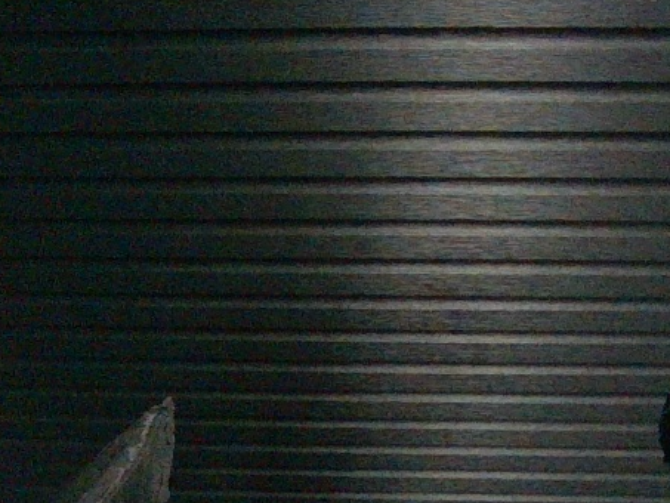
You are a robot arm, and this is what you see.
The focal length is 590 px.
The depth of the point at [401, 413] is 372mm.
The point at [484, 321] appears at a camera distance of 334mm.
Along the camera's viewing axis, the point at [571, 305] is 327mm out.
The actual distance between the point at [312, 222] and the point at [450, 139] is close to 82mm.
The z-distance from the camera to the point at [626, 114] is 278mm.
